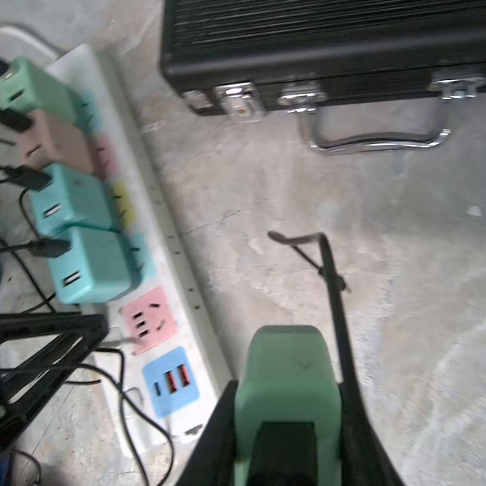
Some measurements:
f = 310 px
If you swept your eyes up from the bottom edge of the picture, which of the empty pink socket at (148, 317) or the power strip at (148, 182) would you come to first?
the empty pink socket

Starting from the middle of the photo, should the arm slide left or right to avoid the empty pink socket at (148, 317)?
right

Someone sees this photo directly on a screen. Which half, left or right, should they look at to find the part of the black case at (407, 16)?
right

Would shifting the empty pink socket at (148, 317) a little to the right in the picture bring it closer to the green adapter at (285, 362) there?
yes

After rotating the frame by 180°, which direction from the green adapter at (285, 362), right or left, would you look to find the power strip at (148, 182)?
right

